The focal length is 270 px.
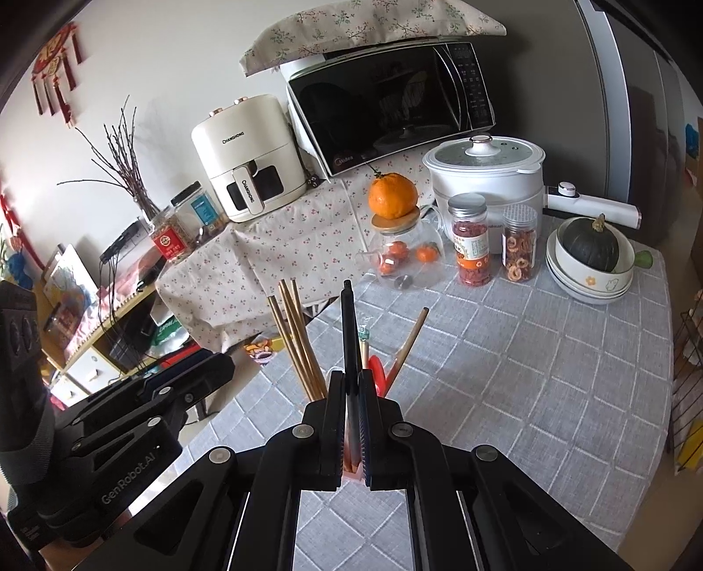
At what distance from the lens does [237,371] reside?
862 mm

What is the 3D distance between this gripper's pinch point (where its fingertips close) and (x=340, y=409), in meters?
0.039

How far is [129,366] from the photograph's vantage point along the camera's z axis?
76.2 cm

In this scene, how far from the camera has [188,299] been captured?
664 millimetres

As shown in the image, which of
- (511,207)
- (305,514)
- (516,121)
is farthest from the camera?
(516,121)

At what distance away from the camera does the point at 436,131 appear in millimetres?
511

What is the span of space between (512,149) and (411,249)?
288 millimetres

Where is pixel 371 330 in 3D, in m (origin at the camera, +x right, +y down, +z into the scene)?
(0.030, 0.035, 0.437)

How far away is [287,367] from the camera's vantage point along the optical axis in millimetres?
443

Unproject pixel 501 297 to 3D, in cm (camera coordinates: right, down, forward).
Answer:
(23.6, -1.9, 38.4)

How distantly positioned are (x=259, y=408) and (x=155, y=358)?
2.171 feet

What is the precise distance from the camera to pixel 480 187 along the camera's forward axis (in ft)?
1.155

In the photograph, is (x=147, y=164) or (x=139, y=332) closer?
(x=147, y=164)

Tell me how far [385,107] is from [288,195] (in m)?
0.306

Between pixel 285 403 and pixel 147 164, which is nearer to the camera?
pixel 285 403

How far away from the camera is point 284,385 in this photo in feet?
1.373

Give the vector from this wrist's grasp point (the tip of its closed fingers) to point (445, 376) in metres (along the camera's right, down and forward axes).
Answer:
(0.121, 0.052, 0.207)

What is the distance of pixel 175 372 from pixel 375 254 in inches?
15.97

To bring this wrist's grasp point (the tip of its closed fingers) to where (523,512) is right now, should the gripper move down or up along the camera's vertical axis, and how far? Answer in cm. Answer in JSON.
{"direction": "down", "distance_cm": 1.6}

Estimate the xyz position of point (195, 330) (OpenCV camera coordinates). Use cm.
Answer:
(-46.0, 6.3, 69.3)

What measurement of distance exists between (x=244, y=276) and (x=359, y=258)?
0.999ft

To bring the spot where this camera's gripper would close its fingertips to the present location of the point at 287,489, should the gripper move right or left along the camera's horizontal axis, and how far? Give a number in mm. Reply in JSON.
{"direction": "left", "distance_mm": 17}

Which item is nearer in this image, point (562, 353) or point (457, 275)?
point (562, 353)

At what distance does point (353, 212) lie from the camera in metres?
0.631

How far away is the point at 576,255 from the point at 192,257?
31.65 inches

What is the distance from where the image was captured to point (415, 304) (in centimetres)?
44.2

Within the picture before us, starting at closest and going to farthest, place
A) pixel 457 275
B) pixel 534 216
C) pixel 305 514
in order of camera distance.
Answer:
pixel 305 514 < pixel 534 216 < pixel 457 275
